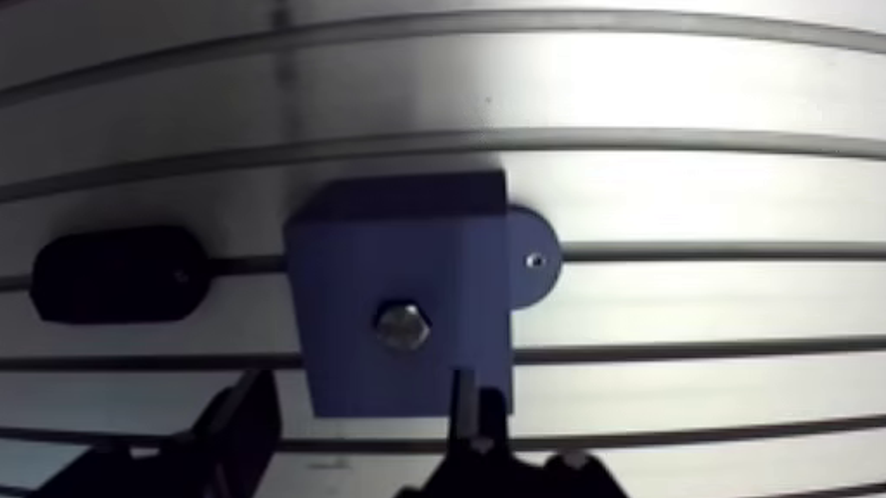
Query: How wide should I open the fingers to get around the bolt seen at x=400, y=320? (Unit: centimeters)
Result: Approx. 1.9 centimeters.
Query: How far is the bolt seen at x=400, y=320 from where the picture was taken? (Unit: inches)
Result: Approx. 8.7 inches.
